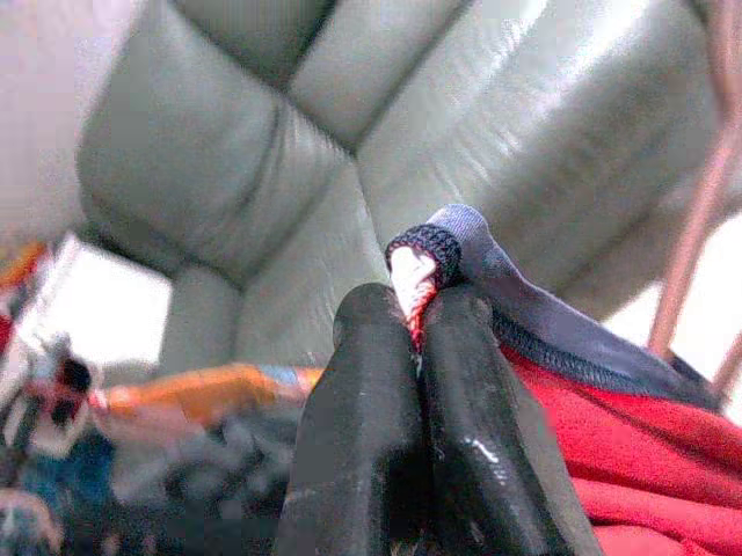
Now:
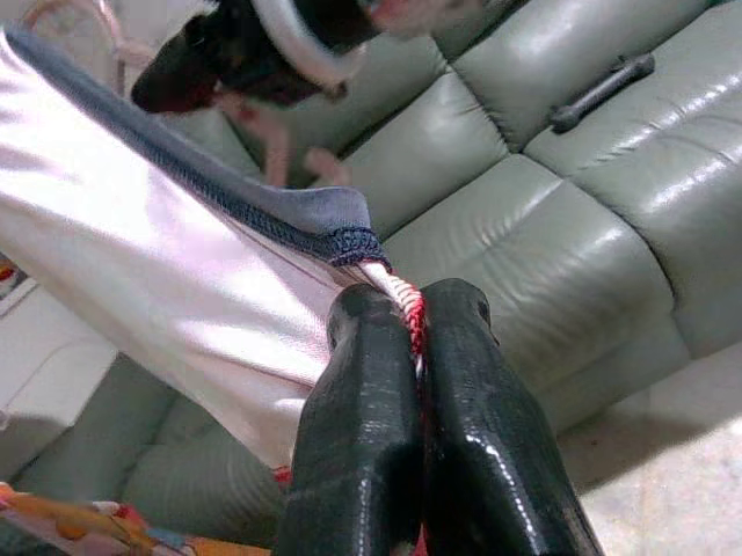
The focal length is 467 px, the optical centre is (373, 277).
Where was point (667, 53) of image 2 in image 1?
out of view
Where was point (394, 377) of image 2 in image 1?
on the gripper
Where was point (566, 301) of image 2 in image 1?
[618, 85]
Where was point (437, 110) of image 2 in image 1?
out of view
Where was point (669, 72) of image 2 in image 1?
out of view
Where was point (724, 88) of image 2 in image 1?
out of view
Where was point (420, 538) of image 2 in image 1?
on the gripper
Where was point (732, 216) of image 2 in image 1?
out of view
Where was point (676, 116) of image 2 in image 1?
out of view
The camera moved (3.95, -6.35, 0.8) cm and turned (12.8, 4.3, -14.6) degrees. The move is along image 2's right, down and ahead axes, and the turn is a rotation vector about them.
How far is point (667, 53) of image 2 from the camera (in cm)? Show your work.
Same point in image 1: out of view, so can't triangulate
Depth by eye ≈ 84.8 cm
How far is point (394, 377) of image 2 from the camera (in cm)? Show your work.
Same point in image 1: it moves with the camera, so can't triangulate
Depth by eye ≈ 6.4 cm
